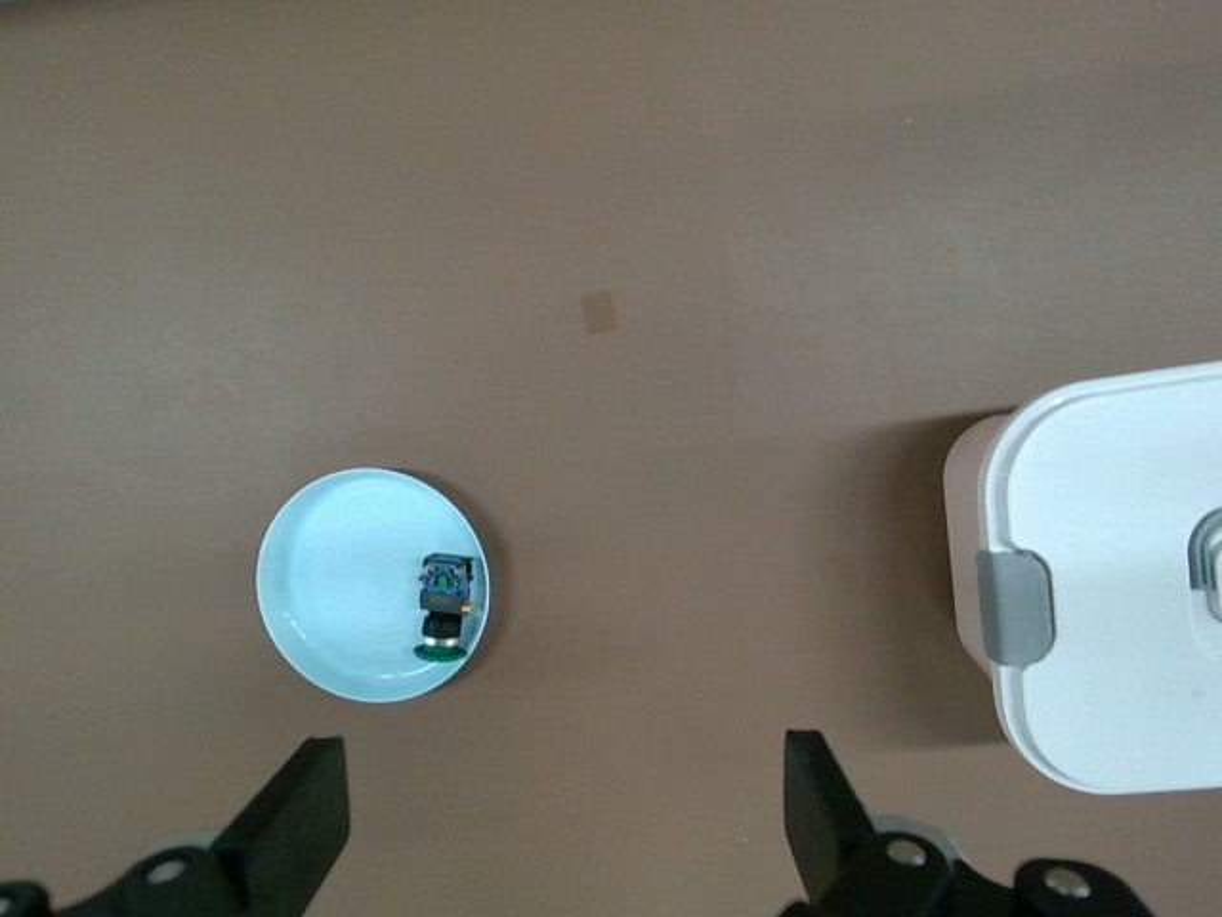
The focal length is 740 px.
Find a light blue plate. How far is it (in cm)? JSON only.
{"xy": [346, 545], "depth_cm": 58.5}
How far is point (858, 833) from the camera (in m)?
0.113
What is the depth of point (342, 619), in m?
0.590
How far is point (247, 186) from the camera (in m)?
0.570
